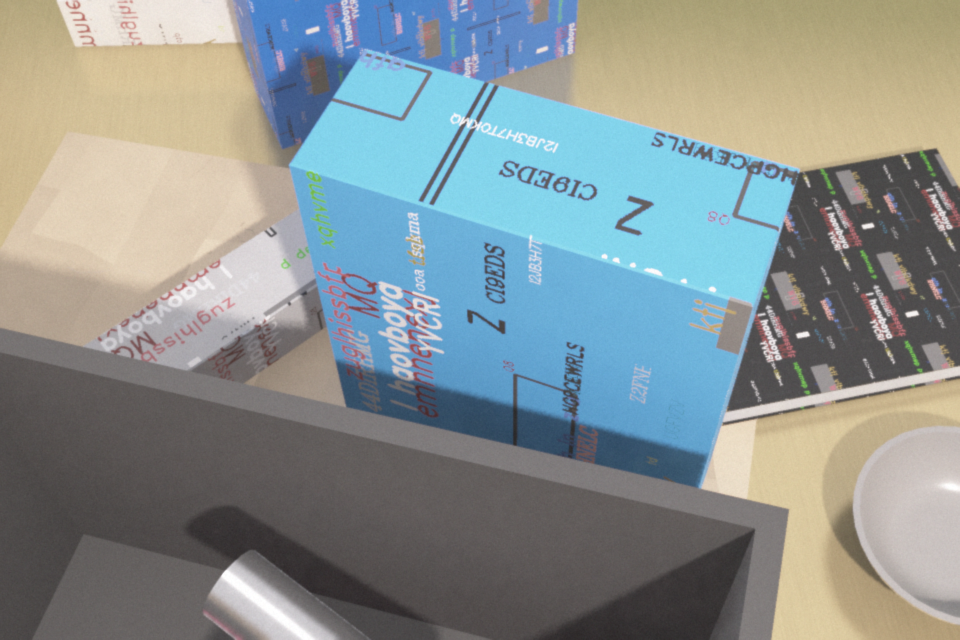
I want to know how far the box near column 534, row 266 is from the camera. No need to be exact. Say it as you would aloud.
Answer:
Thirty-nine centimetres.
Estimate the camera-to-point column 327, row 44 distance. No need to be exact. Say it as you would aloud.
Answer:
Sixty-three centimetres.
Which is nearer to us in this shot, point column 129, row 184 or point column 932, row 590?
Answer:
Point column 932, row 590.
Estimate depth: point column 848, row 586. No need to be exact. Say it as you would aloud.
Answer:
Fifty-three centimetres.
